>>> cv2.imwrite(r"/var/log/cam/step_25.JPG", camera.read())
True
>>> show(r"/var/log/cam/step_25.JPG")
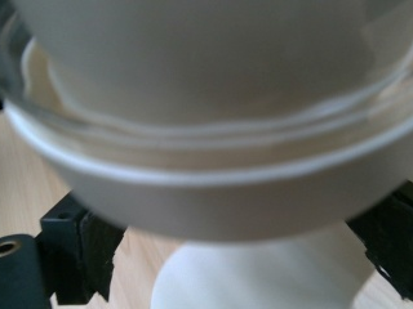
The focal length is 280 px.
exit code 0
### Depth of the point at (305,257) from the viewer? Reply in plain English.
In camera coordinates, the point at (305,257) has a depth of 19 centimetres.

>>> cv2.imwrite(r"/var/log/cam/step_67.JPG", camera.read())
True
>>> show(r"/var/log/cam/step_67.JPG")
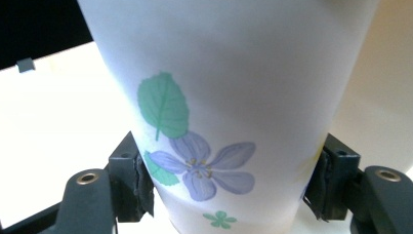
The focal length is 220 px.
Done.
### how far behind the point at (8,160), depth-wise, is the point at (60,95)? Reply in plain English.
The camera's distance to the point at (60,95) is greater than its distance to the point at (8,160) by 7 centimetres.

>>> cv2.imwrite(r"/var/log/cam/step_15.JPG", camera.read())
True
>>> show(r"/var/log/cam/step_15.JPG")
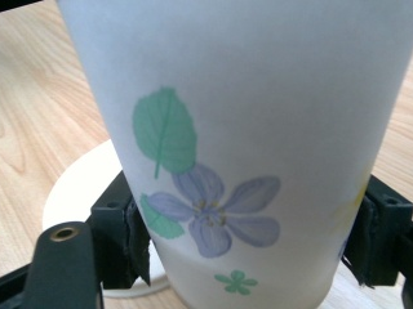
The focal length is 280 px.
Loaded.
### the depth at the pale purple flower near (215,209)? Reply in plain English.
The depth at the pale purple flower near (215,209) is 5 centimetres.

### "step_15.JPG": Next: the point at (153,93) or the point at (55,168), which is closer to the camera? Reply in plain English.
When the point at (153,93) and the point at (55,168) are compared by distance to the camera, the closer is the point at (153,93).

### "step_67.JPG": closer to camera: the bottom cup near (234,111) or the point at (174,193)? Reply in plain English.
Comparing the bottom cup near (234,111) with the point at (174,193), the nearer to the camera is the bottom cup near (234,111).

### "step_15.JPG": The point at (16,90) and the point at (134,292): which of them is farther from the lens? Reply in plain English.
Measured from the camera, the farther of the point at (16,90) and the point at (134,292) is the point at (16,90).

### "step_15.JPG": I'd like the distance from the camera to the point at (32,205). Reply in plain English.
In camera coordinates, the point at (32,205) has a depth of 17 centimetres.

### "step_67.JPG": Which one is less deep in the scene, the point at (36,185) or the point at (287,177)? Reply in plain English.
Weighing the point at (36,185) against the point at (287,177) for camera distance, the nearer is the point at (287,177).

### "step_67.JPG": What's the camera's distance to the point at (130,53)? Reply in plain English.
The depth at the point at (130,53) is 4 centimetres.

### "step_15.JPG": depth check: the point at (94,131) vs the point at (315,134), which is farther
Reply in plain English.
Given the point at (94,131) and the point at (315,134), the farther one from the lens is the point at (94,131).

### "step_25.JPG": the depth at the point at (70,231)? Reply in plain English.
Judging by eye, the point at (70,231) is 6 centimetres from the camera.

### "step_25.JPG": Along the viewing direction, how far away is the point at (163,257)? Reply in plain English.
The point at (163,257) sits 22 centimetres from the camera.

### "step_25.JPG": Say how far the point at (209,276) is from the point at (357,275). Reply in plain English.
Measured in 3D, the distance from the point at (209,276) to the point at (357,275) is 10 centimetres.

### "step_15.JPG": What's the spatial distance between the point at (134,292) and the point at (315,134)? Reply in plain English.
The estimated distance from the point at (315,134) to the point at (134,292) is 12 centimetres.

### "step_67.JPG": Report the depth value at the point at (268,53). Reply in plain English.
The point at (268,53) lies at roughly 4 centimetres from the camera.

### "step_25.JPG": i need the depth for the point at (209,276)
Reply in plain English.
Seen from the camera, the point at (209,276) lies at a depth of 20 centimetres.

